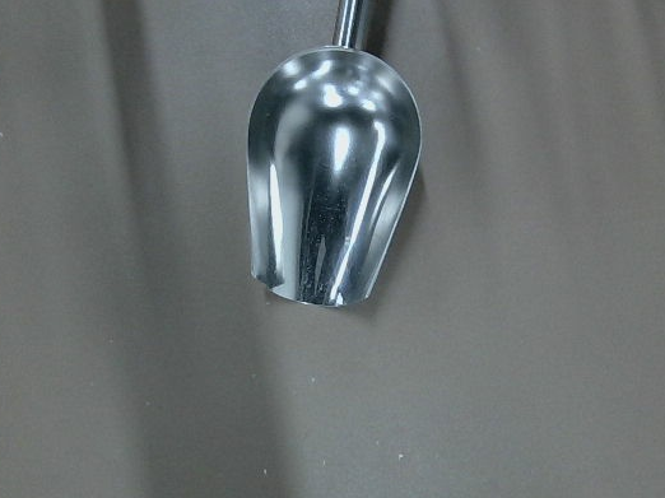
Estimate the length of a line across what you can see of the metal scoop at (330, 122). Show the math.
Physical size ≈ 9.3 cm
Edge pixels: (250, 122), (419, 122)
Size in the image = 419 - 250 = 169 px
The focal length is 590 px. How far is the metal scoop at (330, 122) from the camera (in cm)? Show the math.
Depth = focal length * physical size / size in the image = 590 * 9.3 / 169 = 32.5 cm
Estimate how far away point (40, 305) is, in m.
0.361
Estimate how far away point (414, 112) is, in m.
0.320
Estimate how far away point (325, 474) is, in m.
0.354
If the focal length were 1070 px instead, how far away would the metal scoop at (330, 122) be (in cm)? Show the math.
Depth = focal length * physical size / size in the image = 1070 * 9.3 / 169 = 58.9 cm
